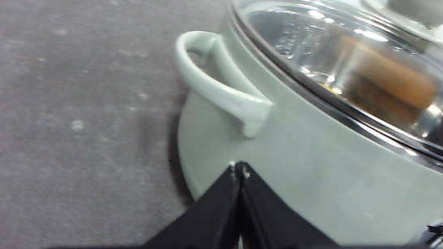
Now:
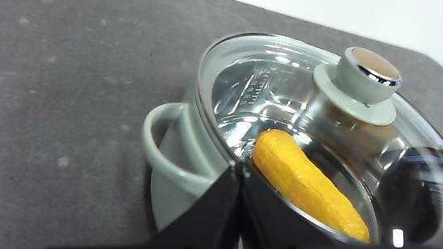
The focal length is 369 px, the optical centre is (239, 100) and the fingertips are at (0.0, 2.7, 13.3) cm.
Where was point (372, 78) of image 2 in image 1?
out of view
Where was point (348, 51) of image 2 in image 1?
out of view
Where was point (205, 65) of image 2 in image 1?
out of view
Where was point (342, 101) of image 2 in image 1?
[401, 21]
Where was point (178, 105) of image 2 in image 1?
[210, 36]
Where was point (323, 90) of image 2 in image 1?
[377, 13]
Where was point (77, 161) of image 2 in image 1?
[93, 124]
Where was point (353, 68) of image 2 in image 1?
out of view
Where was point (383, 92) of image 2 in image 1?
out of view
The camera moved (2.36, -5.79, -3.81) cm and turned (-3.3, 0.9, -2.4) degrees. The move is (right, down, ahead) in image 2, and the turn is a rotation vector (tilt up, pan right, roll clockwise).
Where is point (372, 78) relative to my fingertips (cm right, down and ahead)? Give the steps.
Same point in image 1: out of view, so can't triangulate
Estimated depth ~ 25.5 cm
Right of the camera = (x - centre x) * depth / focal length = (372 - 239) * 25.5 / 369 = 9.2 cm
Down from the camera = (y - centre y) * depth / focal length = (78 - 100) * 25.5 / 369 = -1.5 cm
From the fingertips = (right, down, depth) - fingertips = (9.2, -1.5, 25.5) - (0.0, 2.7, 13.3) = (9.2, -4.2, 12.2) cm
Would the fingertips close on that exact spot? no
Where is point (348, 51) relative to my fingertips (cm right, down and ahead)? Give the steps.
Same point in image 1: out of view, so can't triangulate
Estimated depth ~ 27.6 cm
Right of the camera = (x - centre x) * depth / focal length = (348 - 239) * 27.6 / 369 = 8.2 cm
Down from the camera = (y - centre y) * depth / focal length = (51 - 100) * 27.6 / 369 = -3.7 cm
From the fingertips = (right, down, depth) - fingertips = (8.2, -3.7, 27.6) - (0.0, 2.7, 13.3) = (8.2, -6.4, 14.3) cm
Would the fingertips close on that exact spot? no
